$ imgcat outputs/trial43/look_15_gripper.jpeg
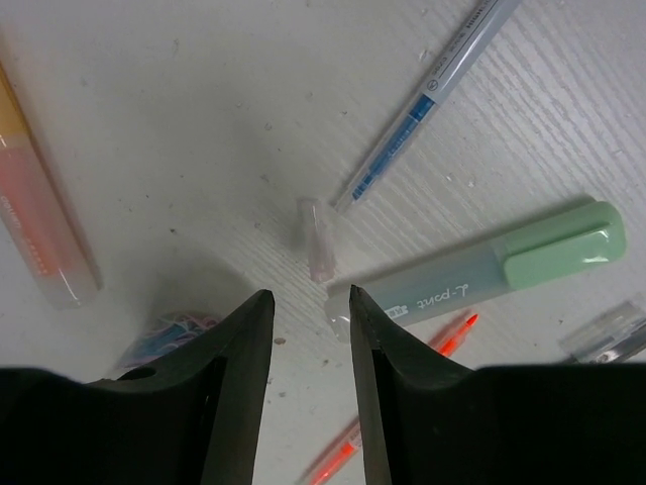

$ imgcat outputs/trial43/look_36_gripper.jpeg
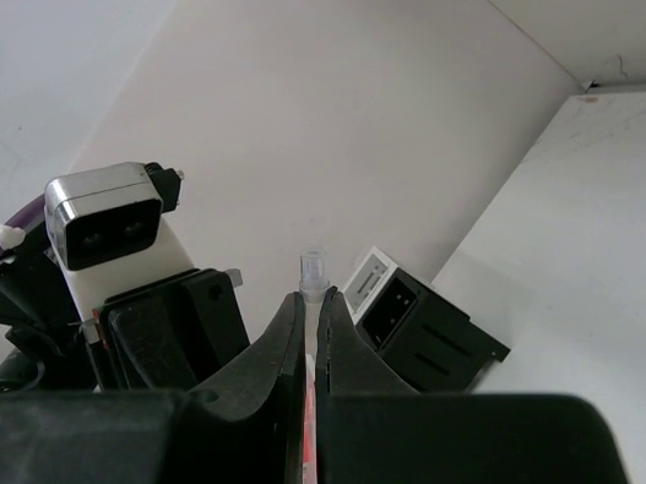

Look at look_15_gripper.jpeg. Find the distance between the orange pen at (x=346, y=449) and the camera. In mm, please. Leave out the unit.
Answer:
208
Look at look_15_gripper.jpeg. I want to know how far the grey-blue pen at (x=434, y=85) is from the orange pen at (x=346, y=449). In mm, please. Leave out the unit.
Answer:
179
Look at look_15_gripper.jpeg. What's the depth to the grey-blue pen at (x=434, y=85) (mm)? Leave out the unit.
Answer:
139
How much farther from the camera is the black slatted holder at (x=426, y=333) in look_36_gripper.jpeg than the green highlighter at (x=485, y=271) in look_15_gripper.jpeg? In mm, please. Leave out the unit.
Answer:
369
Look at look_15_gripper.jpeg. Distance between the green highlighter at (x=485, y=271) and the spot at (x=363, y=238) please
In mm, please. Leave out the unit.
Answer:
49
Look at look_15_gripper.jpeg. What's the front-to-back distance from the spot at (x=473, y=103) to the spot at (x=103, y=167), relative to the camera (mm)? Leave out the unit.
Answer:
23
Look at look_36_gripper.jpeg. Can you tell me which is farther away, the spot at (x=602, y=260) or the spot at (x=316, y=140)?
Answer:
spot at (x=316, y=140)
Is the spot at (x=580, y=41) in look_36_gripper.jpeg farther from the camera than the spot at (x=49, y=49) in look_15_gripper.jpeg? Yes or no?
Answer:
Yes.
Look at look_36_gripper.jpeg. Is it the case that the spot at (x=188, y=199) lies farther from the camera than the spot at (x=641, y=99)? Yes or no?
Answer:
Yes.
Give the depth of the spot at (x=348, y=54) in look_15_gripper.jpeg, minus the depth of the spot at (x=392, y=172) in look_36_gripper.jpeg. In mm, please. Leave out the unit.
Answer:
-631
